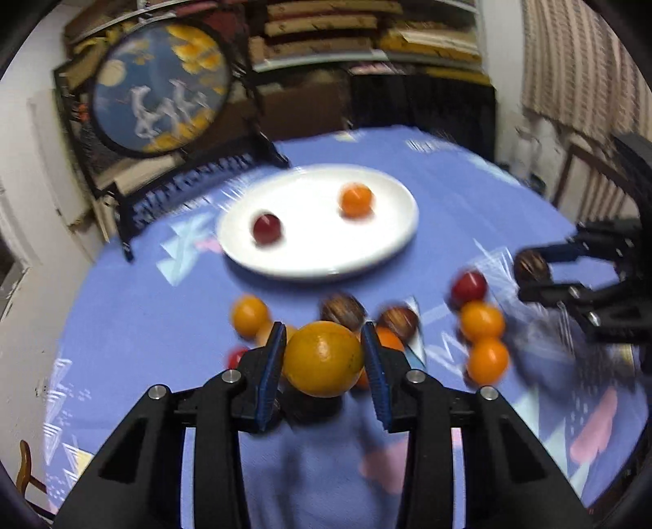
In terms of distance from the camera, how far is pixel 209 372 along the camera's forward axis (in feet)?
0.64

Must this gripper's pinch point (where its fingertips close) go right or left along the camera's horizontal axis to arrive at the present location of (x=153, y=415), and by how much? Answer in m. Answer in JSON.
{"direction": "left", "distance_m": 0.049}

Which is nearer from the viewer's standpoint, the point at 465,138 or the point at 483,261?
the point at 483,261

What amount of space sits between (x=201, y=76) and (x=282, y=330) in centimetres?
51.3

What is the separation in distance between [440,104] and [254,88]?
1096mm

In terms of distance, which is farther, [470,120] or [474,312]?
[470,120]

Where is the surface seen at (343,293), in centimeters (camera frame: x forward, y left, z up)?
(22.7, -1.9, -2.3)

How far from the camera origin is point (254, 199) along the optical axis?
0.37 metres

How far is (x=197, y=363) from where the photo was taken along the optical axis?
0.20 m

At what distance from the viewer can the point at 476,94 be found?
38.82 inches

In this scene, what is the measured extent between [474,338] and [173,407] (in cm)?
20.6

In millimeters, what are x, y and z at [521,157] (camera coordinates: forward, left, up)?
(959, -1109, 611)

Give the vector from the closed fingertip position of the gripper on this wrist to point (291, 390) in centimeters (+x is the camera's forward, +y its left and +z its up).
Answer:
(1.9, 2.0, -4.6)

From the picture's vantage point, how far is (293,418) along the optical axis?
0.535 ft

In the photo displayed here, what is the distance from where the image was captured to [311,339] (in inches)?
4.09

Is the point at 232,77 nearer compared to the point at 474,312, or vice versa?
the point at 474,312

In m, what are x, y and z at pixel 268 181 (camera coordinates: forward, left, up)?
(0.390, 0.088, 0.141)

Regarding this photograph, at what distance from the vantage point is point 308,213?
35.1cm

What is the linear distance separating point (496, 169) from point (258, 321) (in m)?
0.53

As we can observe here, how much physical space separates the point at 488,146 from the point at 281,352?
1.75 m

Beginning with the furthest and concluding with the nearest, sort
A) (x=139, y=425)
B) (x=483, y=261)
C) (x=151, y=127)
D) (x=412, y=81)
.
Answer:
(x=412, y=81) → (x=151, y=127) → (x=483, y=261) → (x=139, y=425)

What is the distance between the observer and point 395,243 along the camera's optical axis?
0.781 feet

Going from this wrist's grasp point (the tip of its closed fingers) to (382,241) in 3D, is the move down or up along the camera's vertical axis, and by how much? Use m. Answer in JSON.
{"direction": "up", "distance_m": 0.065}

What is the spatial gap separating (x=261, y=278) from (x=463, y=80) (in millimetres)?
1506

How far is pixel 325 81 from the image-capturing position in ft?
3.35

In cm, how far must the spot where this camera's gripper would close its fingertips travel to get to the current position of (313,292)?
12.4

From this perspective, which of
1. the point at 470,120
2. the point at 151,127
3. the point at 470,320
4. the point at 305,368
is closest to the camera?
the point at 305,368
